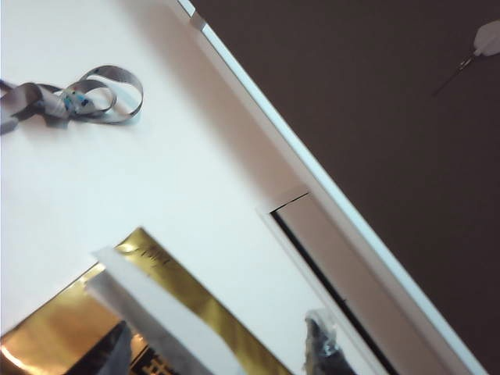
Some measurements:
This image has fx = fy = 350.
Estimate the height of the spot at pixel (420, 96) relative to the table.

16.6 cm

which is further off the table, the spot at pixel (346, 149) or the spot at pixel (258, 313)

the spot at pixel (346, 149)

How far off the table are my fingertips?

15.3 cm

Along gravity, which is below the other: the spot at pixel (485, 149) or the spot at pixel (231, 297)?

the spot at pixel (231, 297)

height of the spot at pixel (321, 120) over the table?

6.3 cm

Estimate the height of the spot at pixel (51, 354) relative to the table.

6.2 cm

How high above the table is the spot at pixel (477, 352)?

2.9 cm

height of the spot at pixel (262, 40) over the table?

7.1 cm

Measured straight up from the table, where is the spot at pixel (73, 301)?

6.2 cm

